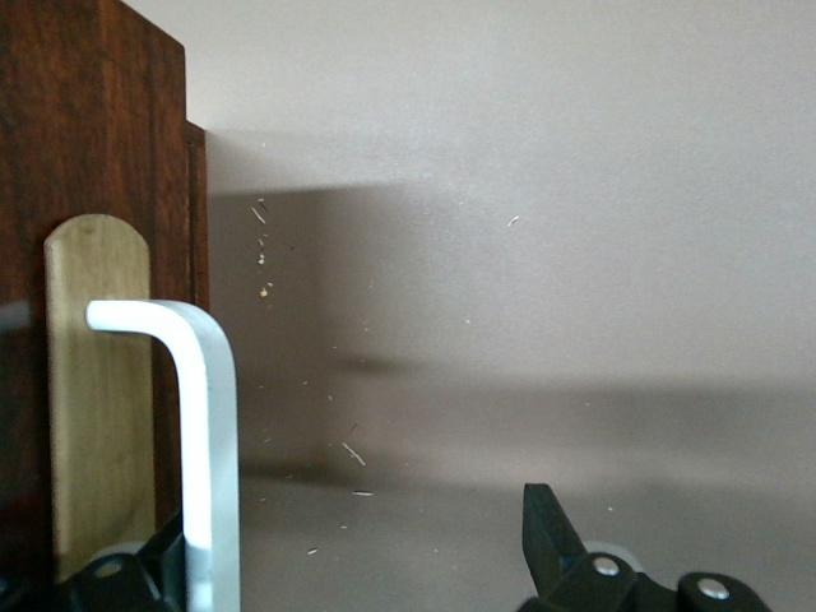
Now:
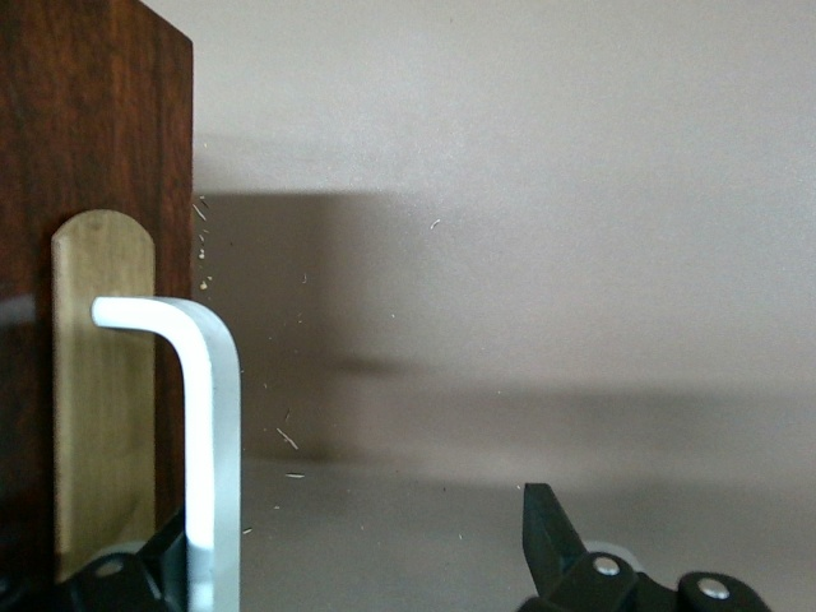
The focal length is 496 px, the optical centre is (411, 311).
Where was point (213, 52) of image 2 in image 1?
[270, 46]
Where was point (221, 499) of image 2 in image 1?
on the gripper
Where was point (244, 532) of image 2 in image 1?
[308, 552]
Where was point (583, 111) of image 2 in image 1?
[680, 91]
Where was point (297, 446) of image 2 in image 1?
[365, 462]
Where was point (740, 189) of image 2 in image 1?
out of view
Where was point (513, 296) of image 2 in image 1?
[601, 298]
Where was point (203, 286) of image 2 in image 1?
[263, 293]
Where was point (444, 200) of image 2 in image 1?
[523, 195]
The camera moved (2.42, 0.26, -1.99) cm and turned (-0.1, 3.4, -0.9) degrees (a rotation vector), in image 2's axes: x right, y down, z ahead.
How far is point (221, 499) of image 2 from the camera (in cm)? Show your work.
Match in image 1: it moves with the camera, so can't triangulate
Depth by eye ≈ 11.8 cm
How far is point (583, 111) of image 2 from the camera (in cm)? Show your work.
Match in image 1: (680, 91)
Lens distortion: small
With the camera's turn undone = (680, 91) rotated by (0.1, -3.4, 0.9) degrees = (647, 100)
Shift in x = 647 - 583 = 64 px
Pixels from centre = 647 - 411 = 236 px
Depth = (focal length × move right - pixels from centre × move ahead) / shift = (496 × 2.42 - 236 × (-1.99)) / 64 = (1200.32 - (-469.64)) / 64 = 1669.96 / 64 = 26.1 cm
